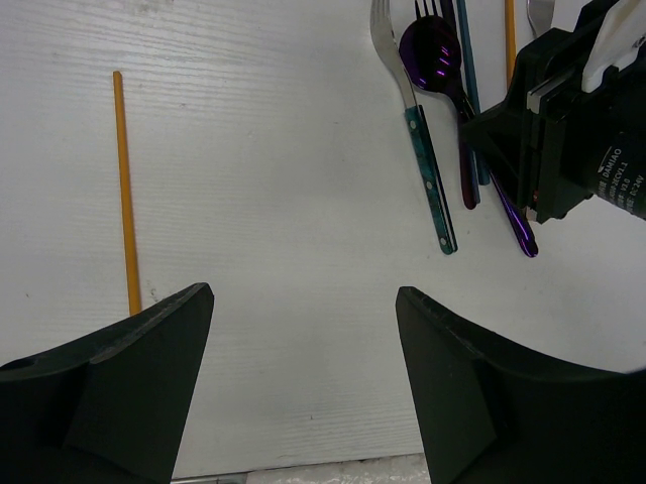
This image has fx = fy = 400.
Q: With a barrier placed midway between the orange stick located at (119, 106) and the teal-handled fork located at (416, 125), which side of it in the image, right or left, would the arm reach to grab the teal-handled fork located at (416, 125)?
A: Right.
Q: A tight bounding box around the orange stick located at (119, 106) must grow to also include the teal-handled fork located at (416, 125). Which side edge has to be pushed outward, the left or right one?
A: Right.
